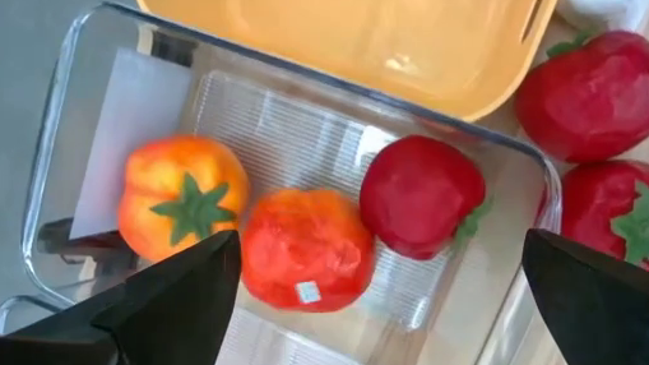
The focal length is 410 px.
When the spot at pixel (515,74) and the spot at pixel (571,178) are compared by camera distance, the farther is the spot at pixel (571,178).
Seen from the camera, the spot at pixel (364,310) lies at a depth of 29 centimetres.
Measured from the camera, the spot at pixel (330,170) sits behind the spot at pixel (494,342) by 11 centimetres.
